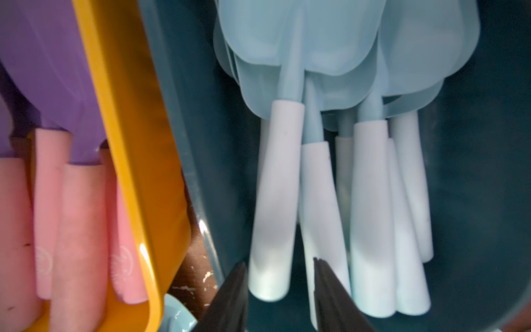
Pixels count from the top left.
the blue box at [482, 230] sideways distance from gripper: right: 13.6 centimeters
depth at the blue box at [482, 230]: 11.9 centimeters
